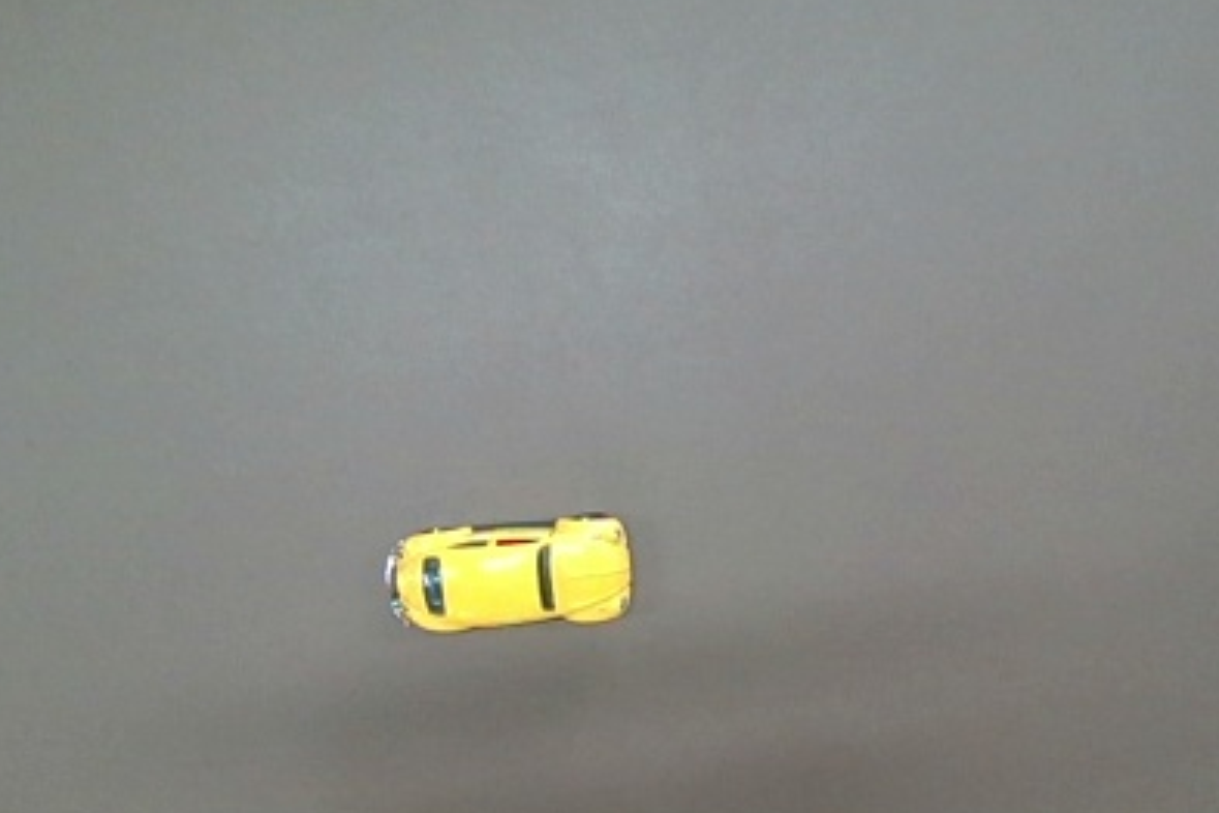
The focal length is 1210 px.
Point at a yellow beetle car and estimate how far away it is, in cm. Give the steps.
Pixel: (482, 575)
Endpoints: (385, 581), (630, 565)
Apparent size = sqrt((630 - 385)^2 + (581 - 565)^2) = 246 px
Real size ≈ 11.2 cm
Distance = focal length * real size / apparent size = 1210 * 11.2 / 246 = 55.1 cm
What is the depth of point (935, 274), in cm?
54.8
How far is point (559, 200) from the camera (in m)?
0.536
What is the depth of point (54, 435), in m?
0.542
